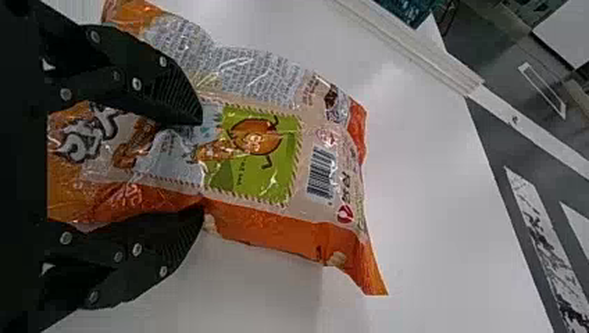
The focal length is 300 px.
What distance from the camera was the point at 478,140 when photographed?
1.654 ft

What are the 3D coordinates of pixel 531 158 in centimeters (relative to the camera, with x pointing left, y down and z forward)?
(-228.2, -6.2, 294.0)

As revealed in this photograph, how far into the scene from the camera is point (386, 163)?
1.120 feet

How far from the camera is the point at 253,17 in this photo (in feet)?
1.231

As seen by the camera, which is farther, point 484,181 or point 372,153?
point 484,181

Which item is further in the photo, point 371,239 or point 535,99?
point 535,99

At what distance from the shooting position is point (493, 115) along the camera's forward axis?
308.3 centimetres

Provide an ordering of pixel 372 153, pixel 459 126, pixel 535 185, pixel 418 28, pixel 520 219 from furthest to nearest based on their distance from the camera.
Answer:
pixel 535 185 > pixel 520 219 > pixel 418 28 > pixel 459 126 > pixel 372 153

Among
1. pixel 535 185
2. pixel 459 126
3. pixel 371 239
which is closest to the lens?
pixel 371 239

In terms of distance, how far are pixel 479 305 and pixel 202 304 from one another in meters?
0.263

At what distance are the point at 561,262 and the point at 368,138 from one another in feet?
8.386

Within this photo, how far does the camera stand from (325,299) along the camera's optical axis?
0.703ft

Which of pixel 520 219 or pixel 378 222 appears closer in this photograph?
pixel 378 222

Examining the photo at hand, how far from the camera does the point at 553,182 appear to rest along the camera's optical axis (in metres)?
2.895

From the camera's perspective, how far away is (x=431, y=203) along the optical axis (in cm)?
34.1

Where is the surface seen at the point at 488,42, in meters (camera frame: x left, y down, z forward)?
(-3.157, -2.058, 4.996)

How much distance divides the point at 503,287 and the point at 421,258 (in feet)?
0.389

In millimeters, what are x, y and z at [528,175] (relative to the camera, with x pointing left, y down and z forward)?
(-2047, 93, 2670)

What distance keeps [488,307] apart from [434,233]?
83 mm

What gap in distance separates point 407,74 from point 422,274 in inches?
14.06

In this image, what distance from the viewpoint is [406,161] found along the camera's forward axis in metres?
0.363

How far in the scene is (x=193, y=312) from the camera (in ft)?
0.563

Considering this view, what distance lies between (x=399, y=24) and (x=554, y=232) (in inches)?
103.78
